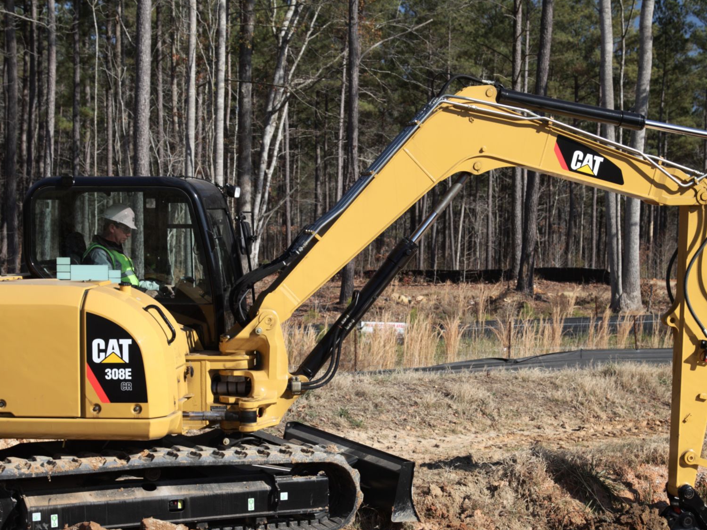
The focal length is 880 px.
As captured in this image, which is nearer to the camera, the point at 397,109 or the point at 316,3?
the point at 316,3

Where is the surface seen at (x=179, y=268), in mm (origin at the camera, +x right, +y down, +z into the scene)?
(-1216, 25, 6146)

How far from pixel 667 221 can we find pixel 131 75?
31017 mm

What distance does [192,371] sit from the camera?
19.3 feet

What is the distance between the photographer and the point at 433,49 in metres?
27.3

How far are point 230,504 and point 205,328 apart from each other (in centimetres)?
123

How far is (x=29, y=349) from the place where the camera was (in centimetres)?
531

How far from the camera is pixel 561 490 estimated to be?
6.93 meters

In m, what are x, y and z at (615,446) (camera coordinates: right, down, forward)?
(2.40, 1.66, 7.97)

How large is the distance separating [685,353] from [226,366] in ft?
9.94

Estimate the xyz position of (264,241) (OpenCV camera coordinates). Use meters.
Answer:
(-4.08, -1.06, 40.22)

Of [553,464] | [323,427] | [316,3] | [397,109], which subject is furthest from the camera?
[397,109]

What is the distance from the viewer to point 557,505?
6.68 m

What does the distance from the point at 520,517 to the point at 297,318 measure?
1108 centimetres

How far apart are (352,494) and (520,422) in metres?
4.39

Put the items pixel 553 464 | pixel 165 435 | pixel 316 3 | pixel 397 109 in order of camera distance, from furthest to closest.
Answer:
pixel 397 109
pixel 316 3
pixel 553 464
pixel 165 435

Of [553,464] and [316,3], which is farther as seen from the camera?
[316,3]

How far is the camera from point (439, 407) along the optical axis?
1016cm

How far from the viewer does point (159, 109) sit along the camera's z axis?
2358 cm

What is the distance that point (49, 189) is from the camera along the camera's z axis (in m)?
6.12

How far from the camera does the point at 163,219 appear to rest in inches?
239

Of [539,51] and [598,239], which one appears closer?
[539,51]

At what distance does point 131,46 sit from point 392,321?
778 inches
